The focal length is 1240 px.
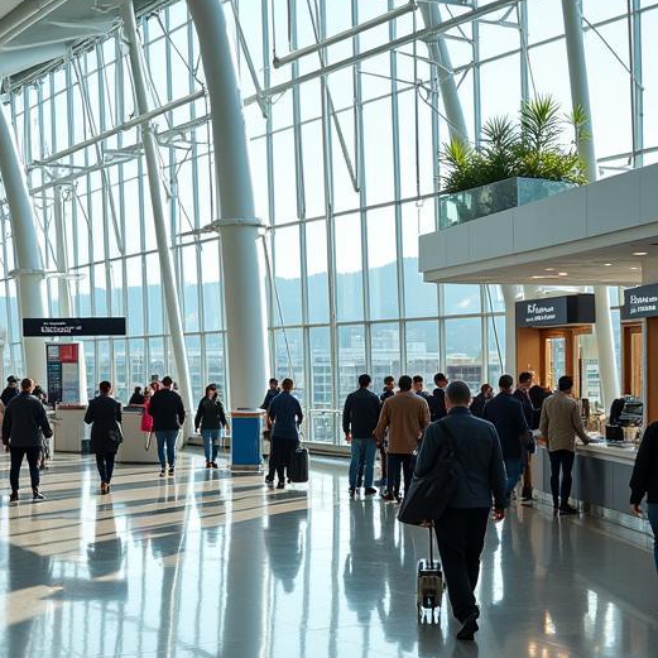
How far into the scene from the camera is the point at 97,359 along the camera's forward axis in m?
35.7

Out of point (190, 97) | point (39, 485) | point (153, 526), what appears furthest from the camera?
point (190, 97)

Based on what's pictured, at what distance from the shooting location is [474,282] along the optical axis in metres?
18.5

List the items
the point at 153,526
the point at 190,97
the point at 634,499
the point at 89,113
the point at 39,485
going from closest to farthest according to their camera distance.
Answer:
the point at 634,499
the point at 153,526
the point at 39,485
the point at 190,97
the point at 89,113

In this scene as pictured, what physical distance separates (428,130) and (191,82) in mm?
8323

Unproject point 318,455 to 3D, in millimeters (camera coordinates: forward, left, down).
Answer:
(24833, 210, 2524)

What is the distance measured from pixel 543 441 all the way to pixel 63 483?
7.63 m

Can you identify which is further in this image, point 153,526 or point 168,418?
point 168,418

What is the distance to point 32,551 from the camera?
454 inches

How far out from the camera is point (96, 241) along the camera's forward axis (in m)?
34.1

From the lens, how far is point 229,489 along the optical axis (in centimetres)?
1780

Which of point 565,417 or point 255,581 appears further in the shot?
point 565,417

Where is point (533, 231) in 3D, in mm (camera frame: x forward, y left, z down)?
(15082, -2428, -1157)

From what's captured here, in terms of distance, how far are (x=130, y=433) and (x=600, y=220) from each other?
12001 mm

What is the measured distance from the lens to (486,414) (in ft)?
47.0

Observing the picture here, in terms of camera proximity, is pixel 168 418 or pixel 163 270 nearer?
pixel 168 418

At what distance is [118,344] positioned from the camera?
113 feet

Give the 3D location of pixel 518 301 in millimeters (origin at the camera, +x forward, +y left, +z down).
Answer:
(19108, -2853, -417)

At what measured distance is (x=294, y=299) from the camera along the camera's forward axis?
86.9ft

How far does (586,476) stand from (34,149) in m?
25.9

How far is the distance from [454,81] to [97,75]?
1449 cm

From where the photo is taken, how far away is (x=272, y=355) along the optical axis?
27.1m

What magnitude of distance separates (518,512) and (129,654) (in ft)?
27.2
